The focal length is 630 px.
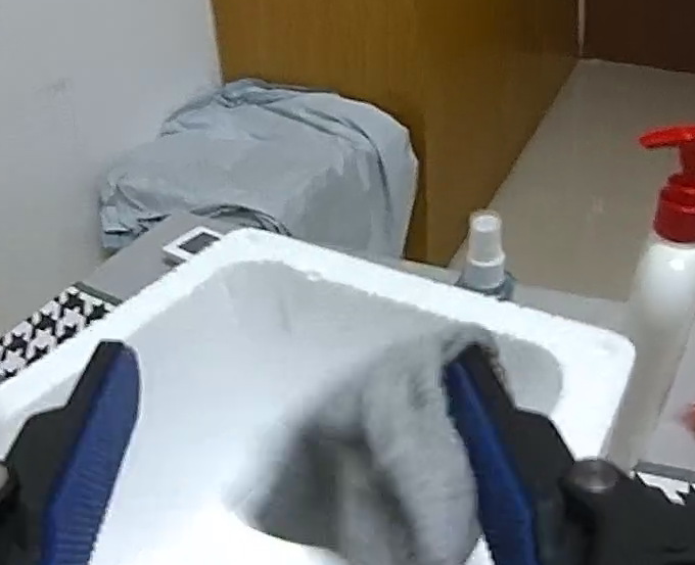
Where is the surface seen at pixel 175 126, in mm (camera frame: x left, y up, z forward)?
(426, 383, 1477)

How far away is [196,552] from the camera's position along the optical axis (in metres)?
0.295

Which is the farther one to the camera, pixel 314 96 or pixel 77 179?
pixel 314 96

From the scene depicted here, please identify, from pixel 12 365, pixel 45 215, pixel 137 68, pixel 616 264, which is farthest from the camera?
pixel 616 264

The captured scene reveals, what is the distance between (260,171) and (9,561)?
1223mm

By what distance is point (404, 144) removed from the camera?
1408 millimetres

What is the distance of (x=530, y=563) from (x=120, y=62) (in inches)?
56.52

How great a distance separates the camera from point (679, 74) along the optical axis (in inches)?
125.76

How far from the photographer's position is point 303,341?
280 millimetres

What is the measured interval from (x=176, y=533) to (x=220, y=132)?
49.65 inches

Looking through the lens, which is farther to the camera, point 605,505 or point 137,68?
point 137,68

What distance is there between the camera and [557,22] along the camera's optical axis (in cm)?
273.9

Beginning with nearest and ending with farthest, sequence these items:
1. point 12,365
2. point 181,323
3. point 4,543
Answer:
point 4,543, point 181,323, point 12,365

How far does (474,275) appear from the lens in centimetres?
35.0

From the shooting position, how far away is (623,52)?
3.316 meters

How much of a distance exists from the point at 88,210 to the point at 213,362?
1.207 meters

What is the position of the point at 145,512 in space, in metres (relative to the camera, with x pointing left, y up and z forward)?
(0.088, -0.107, 0.261)

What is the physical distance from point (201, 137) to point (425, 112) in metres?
0.531

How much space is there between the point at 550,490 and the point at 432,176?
1522 millimetres

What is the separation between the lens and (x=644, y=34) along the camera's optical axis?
319.2 centimetres

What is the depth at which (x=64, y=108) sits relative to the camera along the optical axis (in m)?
1.200

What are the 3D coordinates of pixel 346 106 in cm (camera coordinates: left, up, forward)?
(-0.2, 40.8, 142.3)

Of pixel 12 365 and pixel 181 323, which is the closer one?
pixel 181 323
